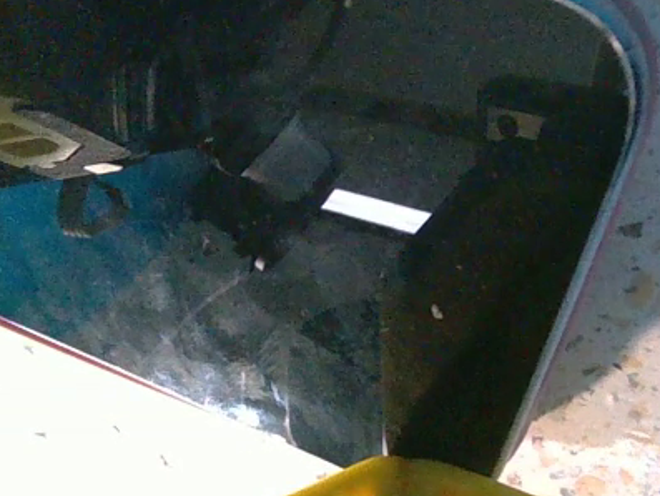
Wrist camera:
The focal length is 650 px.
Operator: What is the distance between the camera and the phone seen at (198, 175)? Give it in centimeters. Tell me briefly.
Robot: Depth: 9.6 cm.
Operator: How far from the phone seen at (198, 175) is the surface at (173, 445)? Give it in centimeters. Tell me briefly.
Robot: That's roughly 5.6 cm.
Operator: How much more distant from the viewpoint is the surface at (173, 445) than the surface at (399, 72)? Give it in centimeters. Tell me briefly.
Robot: The surface at (173, 445) sits 4.6 cm further back.
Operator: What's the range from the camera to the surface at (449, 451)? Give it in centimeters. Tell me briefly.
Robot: It's about 9.4 cm away.
